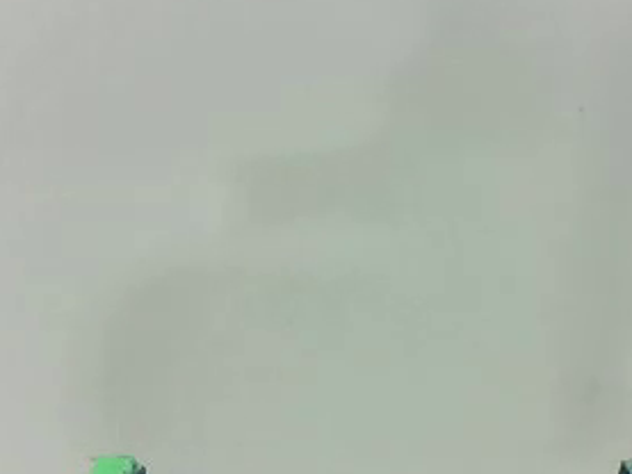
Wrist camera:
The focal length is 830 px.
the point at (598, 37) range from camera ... 13.1 inches.
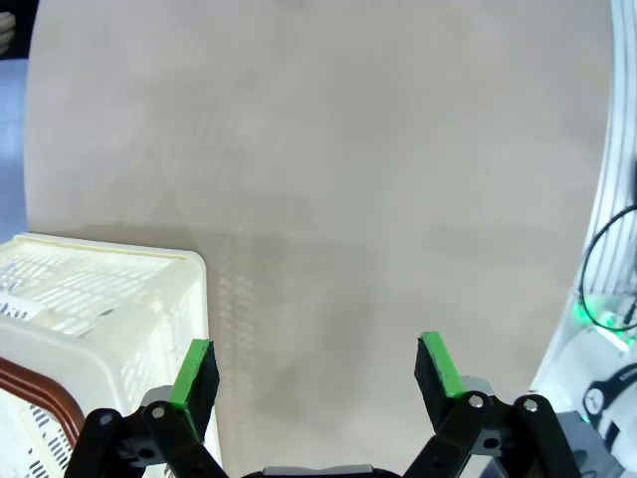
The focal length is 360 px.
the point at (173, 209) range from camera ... 12.0 inches.
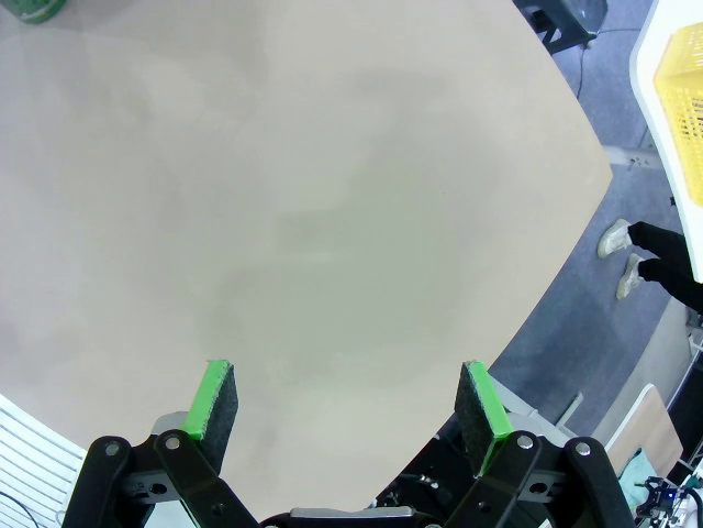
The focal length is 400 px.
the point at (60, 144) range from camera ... 8.7 inches.
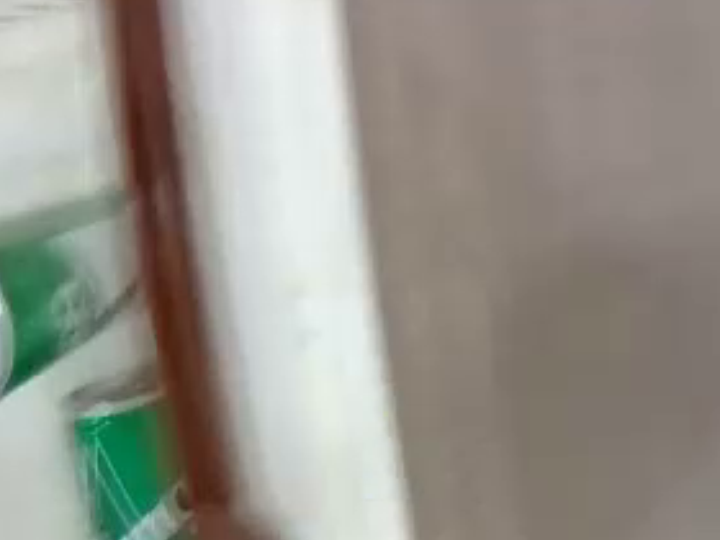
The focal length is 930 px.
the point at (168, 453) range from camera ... 6.3 inches.
